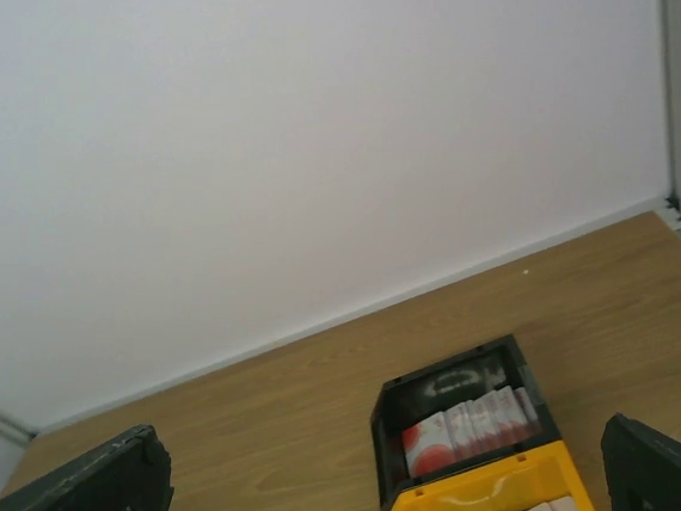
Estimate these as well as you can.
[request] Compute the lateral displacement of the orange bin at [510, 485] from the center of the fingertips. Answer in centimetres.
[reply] Right 10.2 cm
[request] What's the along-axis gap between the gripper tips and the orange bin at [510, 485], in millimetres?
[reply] About 197 mm
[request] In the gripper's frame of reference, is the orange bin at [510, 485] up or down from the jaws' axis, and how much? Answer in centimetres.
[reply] Down 24.0 cm
